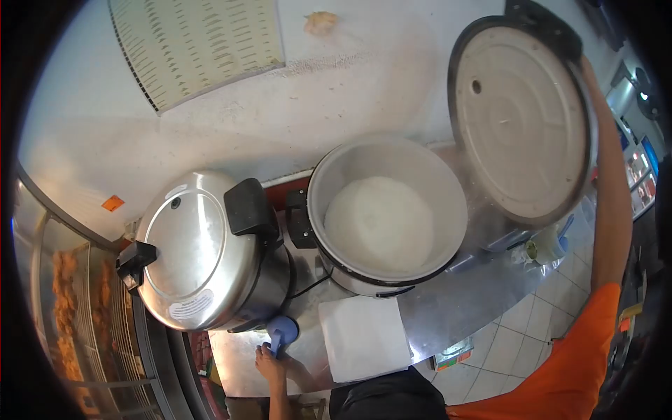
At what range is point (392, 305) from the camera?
62.4cm

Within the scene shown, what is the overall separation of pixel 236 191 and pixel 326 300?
1.444 feet

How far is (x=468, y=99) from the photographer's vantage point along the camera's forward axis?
1.175 ft

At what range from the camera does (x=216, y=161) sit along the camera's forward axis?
49.0 cm

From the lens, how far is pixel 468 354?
1079 millimetres

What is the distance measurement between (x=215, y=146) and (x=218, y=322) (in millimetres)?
395

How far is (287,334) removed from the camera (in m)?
0.55

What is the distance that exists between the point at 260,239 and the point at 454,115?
512mm

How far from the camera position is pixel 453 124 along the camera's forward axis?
1.467 ft

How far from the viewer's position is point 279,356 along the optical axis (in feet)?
1.69

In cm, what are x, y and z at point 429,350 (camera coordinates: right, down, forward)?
(28.0, 45.3, 55.4)

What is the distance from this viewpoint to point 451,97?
0.41 meters

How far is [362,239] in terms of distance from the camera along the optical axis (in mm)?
542

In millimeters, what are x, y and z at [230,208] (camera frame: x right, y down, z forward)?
(-220, -4, 376)

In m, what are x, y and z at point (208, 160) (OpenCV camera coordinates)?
(-0.351, -0.130, 0.469)

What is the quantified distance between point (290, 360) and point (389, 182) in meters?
0.63
